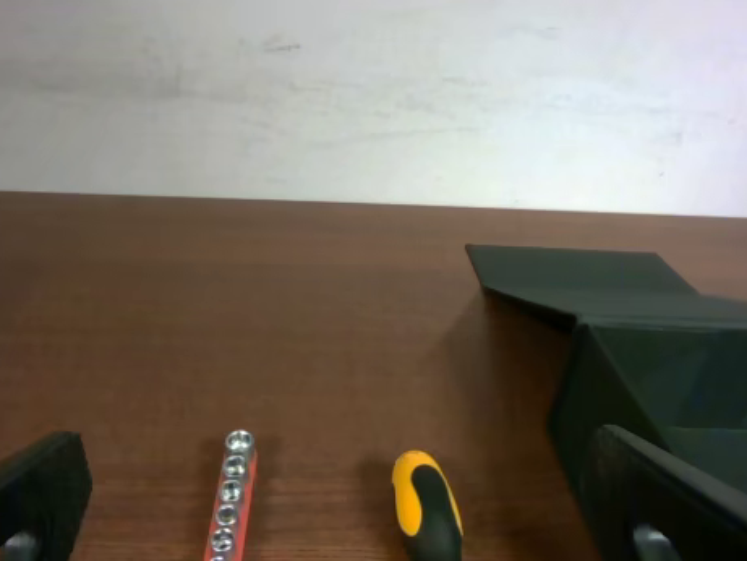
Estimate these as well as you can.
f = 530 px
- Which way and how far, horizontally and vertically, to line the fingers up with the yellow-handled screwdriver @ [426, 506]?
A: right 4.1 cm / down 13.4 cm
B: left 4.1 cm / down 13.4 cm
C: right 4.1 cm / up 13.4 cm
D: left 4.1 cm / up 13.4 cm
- A
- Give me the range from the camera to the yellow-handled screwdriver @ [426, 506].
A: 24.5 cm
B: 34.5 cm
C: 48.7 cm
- A
